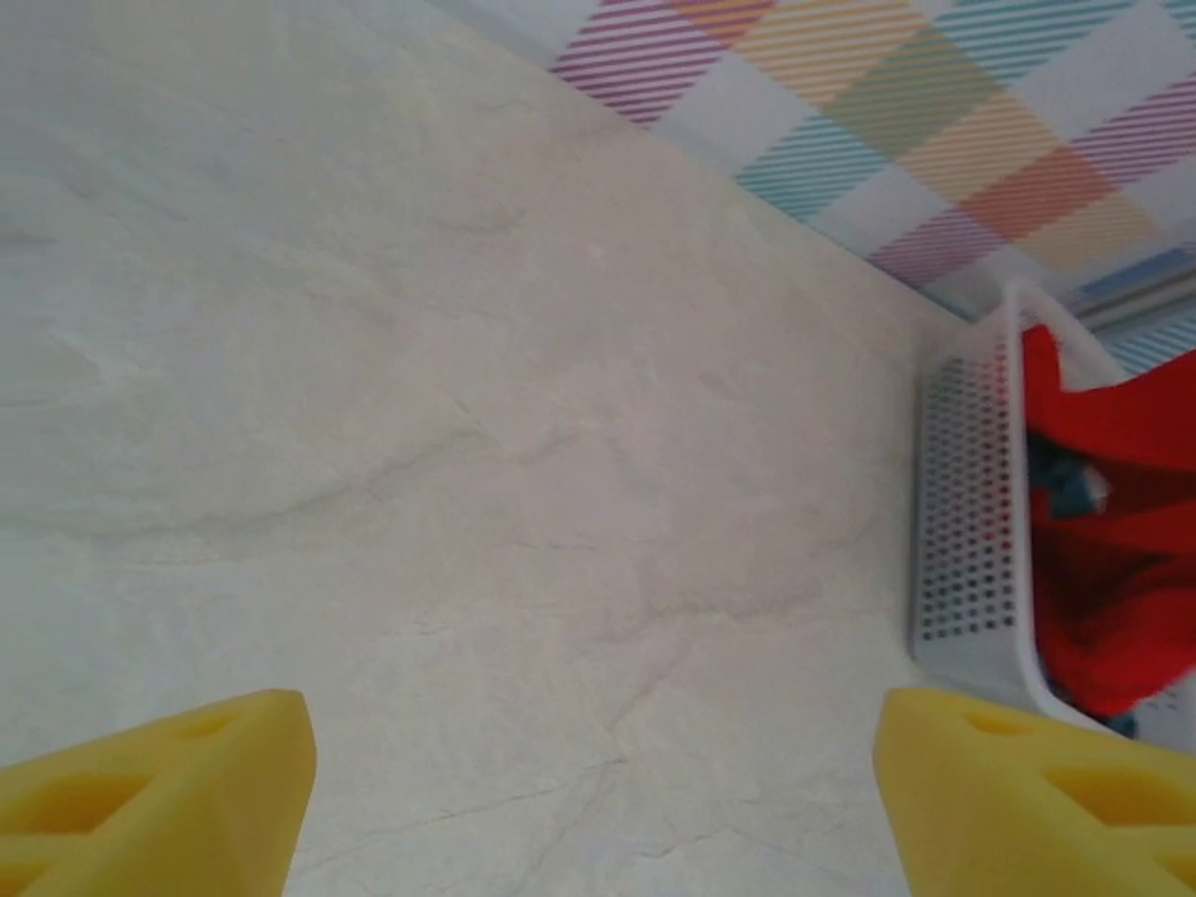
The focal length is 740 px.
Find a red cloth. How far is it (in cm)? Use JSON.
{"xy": [1114, 570], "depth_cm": 47.8}
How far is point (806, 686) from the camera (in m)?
0.473
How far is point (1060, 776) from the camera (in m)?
0.069
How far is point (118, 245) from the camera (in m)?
0.306
